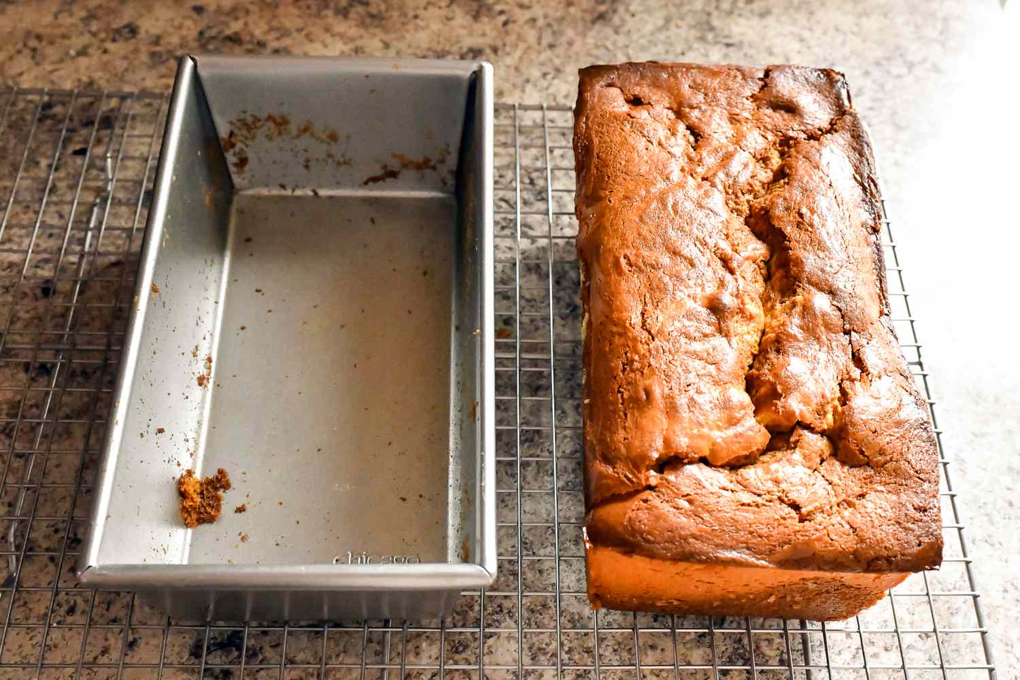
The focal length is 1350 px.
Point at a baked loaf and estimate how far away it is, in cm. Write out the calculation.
Pixel: (742, 349)
Edge pixels: (697, 67), (783, 614)
Apparent size = √((783 − 697)² + (614 − 67)²) = 554 px
Physical size ≈ 18.9 cm
Depth = focal length × physical size ÷ apparent size = 1350 × 18.9 ÷ 554 = 46.1 cm
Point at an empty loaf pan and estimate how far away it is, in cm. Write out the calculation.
Pixel: (312, 347)
Edge pixels: (275, 616), (345, 61)
Apparent size = √((345 − 275)² + (616 − 61)²) = 559 px
Physical size ≈ 21.7 cm
Depth = focal length × physical size ÷ apparent size = 1350 × 21.7 ÷ 559 = 52.4 cm
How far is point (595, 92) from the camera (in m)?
0.51
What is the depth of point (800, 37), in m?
0.63
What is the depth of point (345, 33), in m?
0.62
